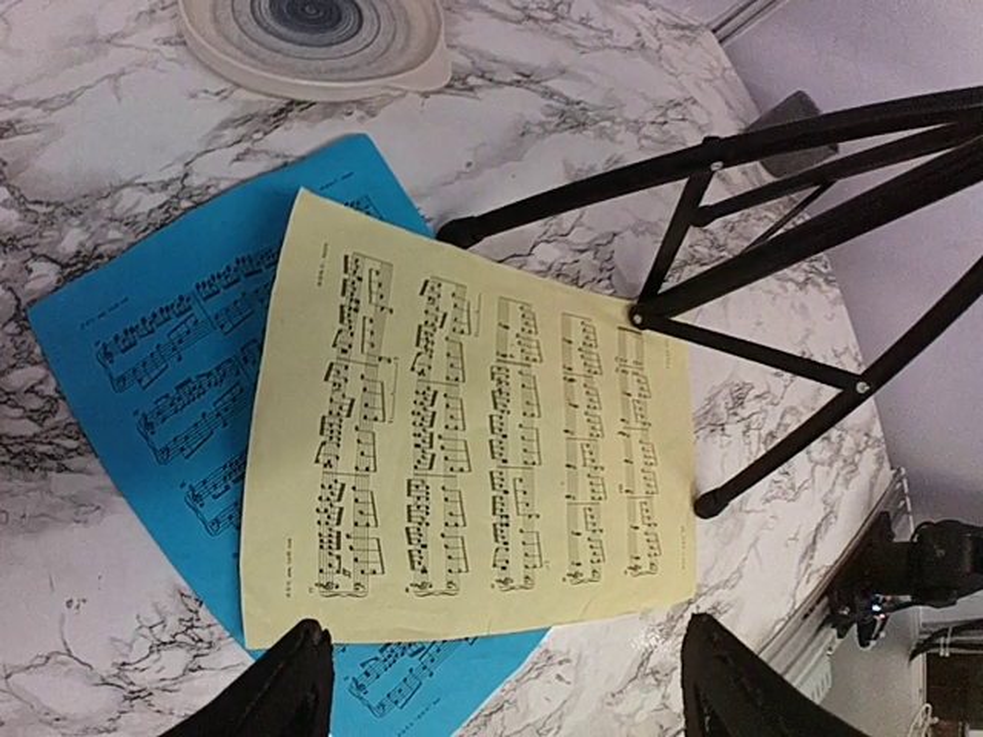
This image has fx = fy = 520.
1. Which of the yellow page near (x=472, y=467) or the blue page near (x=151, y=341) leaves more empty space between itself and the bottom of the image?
the blue page
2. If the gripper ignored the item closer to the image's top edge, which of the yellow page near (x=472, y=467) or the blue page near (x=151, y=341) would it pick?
the yellow page
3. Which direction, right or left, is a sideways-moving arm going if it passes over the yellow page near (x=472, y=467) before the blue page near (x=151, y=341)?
left
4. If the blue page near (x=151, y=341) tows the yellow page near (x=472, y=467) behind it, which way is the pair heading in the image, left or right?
left
